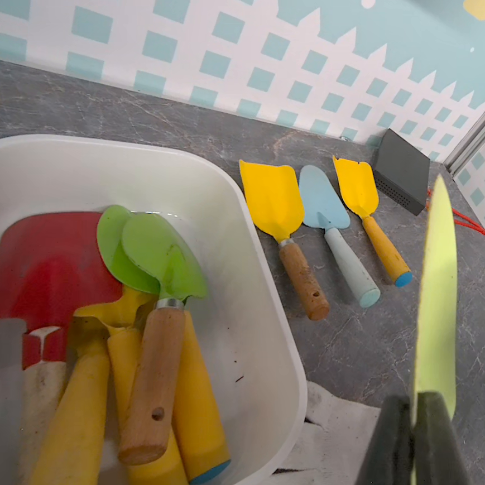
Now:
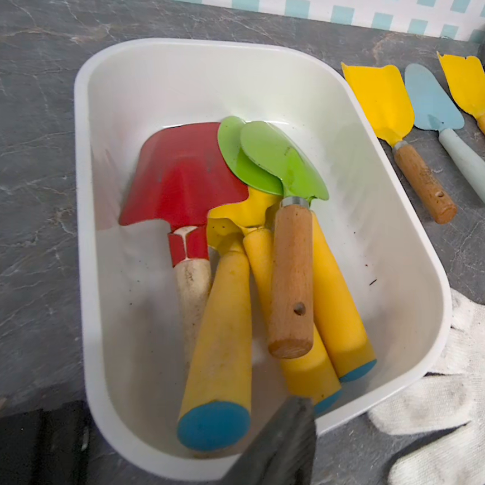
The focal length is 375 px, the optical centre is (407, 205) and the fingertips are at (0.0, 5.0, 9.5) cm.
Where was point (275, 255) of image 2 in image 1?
[141, 359]
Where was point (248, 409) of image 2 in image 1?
out of view
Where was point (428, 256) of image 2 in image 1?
[291, 357]
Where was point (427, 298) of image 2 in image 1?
[285, 398]
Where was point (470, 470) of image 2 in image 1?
out of view
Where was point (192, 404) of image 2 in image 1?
out of view
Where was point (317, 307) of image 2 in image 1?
[176, 410]
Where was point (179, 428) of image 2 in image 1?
out of view
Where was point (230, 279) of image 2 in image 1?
[87, 382]
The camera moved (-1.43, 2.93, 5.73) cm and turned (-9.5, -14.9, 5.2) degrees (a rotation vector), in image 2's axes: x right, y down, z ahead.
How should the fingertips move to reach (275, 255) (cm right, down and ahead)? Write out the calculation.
Same point in image 1: (141, 359)
Lens distortion: small, but non-square pixels can throw off triangulation
Depth by eye ~ 21.0 cm
Right of the camera ~ -7.4 cm
Down from the camera ~ 2.6 cm
From the fingertips = (right, down, depth) - fingertips = (-7.4, 2.6, 21.0) - (0.0, 5.0, 9.5) = (-7.4, -2.4, 11.5) cm
Would the fingertips close on that exact spot? no
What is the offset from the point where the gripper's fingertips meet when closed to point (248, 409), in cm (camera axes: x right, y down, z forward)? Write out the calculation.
Same point in image 1: out of view, so can't triangulate
Depth by eye ~ 14.6 cm
Right of the camera ~ -6.3 cm
Down from the camera ~ 7.5 cm
From the fingertips = (right, down, depth) - fingertips = (-6.3, 7.5, 14.6) - (0.0, 5.0, 9.5) = (-6.3, 2.5, 5.1) cm
Would the fingertips close on that exact spot? no
